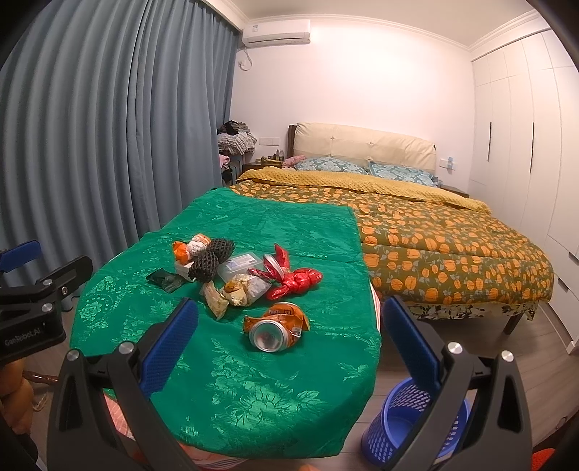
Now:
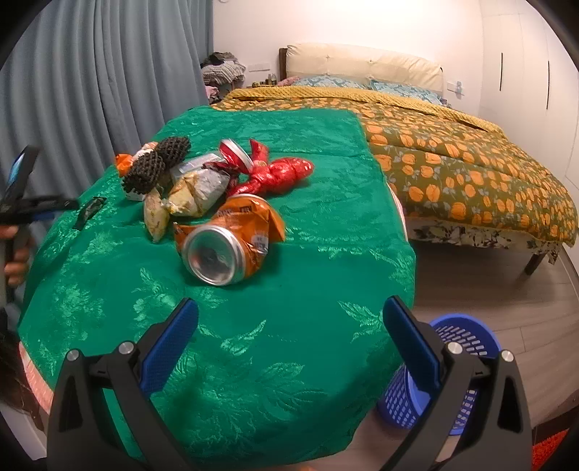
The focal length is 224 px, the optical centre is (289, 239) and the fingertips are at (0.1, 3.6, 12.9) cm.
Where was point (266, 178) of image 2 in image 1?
[292, 284]
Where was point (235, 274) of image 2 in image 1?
[281, 346]
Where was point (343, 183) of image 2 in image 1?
[342, 287]
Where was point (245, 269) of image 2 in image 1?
[287, 344]
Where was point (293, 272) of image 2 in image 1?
[312, 346]
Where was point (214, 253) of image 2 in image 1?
[271, 335]
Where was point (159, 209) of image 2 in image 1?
[223, 300]
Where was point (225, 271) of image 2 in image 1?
[276, 345]
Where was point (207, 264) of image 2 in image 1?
[266, 341]
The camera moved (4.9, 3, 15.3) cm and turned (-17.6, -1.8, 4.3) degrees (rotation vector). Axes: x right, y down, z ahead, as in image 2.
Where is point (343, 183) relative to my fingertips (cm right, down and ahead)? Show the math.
Same point in image 1: (342, 287)
Lens distortion: too large to triangulate
Depth ≈ 30.0 cm
Right of the camera ≈ 7.7 cm
Down from the camera ≈ -7.9 cm
From the fingertips = (right, down, depth) − fingertips = (7.7, -7.9, 30.0) − (0.1, 3.6, 12.9) = (7.6, -11.5, 17.1) cm
Would closing now pinch that exact spot? no
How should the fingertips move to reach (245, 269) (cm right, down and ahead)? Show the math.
Same point in image 1: (287, 344)
Lens distortion: small
Corrected for the turn = (287, 344) rotated by (17.6, 1.8, -4.3) degrees = (299, 268)
Disparity in x = 299 − 245 = 54 px
Pixels from centre = 299 − 289 = 10 px
Depth = (focal length × move right − pixels from centre × move ahead) ÷ disparity = (224 × 4.9 − 10 × 15.3) ÷ 54 = (1097.6 − 153) ÷ 54 = 944.6 ÷ 54 = 17.5 cm
Right of the camera = (x − centre x) × depth ÷ focal length = (245 − 289) × 17.5 ÷ 224 = -3.4 cm
Down from the camera = (y − centre y) × depth ÷ focal length = (269 − 239) × 17.5 ÷ 224 = 2.3 cm
From the fingertips = (right, down, depth) − fingertips = (-3.4, 2.3, 17.5) − (0.1, 3.6, 12.9) = (-3.5, -1.3, 4.6) cm
Would closing now pinch that exact spot? no
